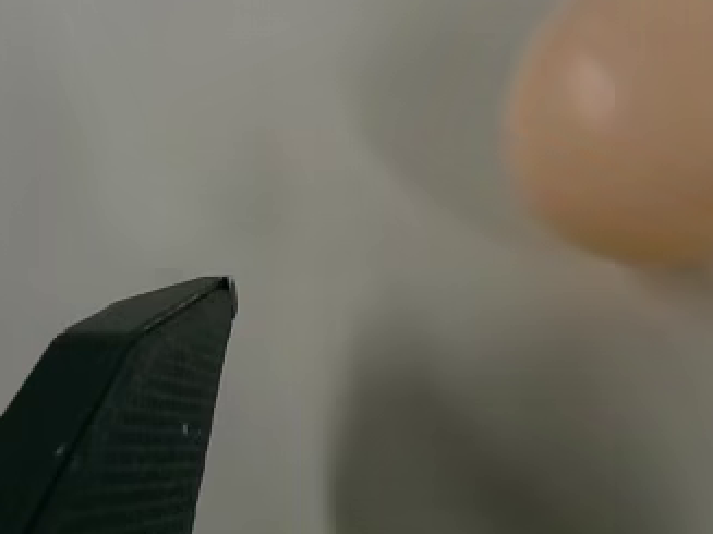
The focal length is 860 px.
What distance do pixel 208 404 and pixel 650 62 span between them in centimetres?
6.7

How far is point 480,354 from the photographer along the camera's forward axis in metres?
0.115

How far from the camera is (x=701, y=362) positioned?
105 millimetres

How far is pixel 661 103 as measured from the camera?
10.4 cm

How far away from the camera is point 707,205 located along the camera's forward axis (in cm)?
10.6

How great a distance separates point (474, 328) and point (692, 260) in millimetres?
30

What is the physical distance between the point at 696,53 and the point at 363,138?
0.052 meters

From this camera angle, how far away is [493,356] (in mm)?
114

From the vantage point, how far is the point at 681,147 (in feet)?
0.345

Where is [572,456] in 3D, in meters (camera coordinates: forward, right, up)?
(0.106, 0.027, -0.024)

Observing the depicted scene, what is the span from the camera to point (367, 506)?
0.110 meters

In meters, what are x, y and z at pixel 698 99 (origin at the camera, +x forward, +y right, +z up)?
(0.104, 0.043, 0.021)

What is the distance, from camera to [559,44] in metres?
0.115

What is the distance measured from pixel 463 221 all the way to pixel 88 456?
68 mm

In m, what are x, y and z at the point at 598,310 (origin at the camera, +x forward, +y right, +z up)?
(0.111, 0.032, -0.006)

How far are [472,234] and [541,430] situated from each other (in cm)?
2.9

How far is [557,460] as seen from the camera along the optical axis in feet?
0.350

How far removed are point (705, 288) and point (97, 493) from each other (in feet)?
0.251
